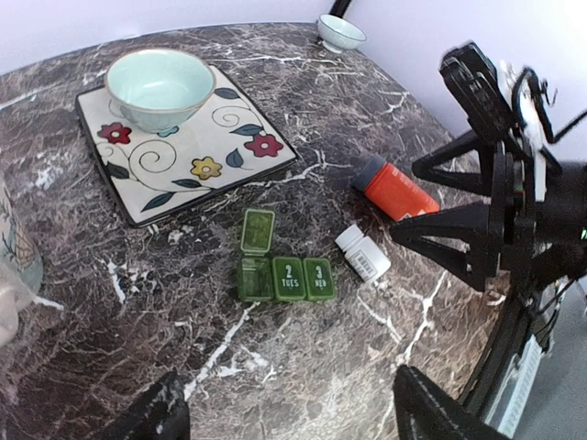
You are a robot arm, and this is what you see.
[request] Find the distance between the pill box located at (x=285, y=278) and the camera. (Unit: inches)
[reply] 10.7 in, roughly.
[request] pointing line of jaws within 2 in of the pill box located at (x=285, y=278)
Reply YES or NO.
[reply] NO
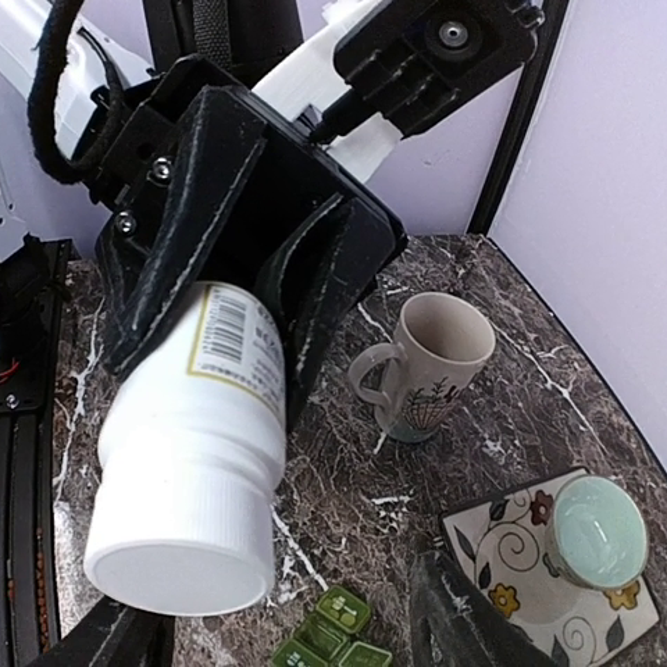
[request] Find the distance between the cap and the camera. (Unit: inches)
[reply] 2.2 in, roughly.
